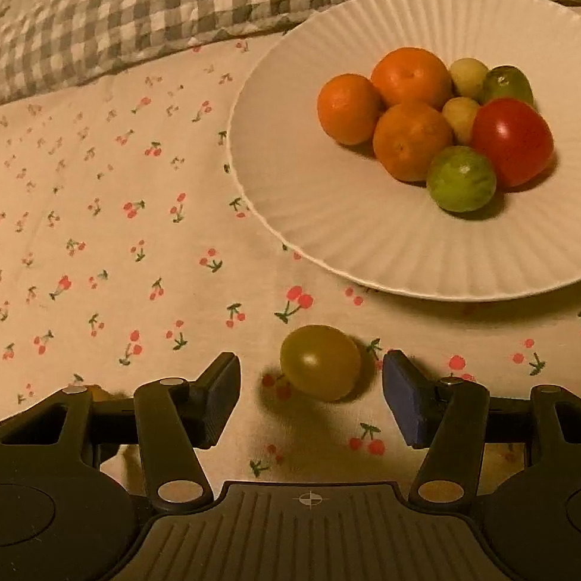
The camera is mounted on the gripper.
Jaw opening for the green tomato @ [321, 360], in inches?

1.3 inches

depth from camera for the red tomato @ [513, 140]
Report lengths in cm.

16.8 centimeters

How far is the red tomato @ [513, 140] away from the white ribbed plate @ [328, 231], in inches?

3.4 inches

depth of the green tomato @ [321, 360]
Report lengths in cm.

16.1 centimeters

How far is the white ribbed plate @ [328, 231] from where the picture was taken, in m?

0.175 meters

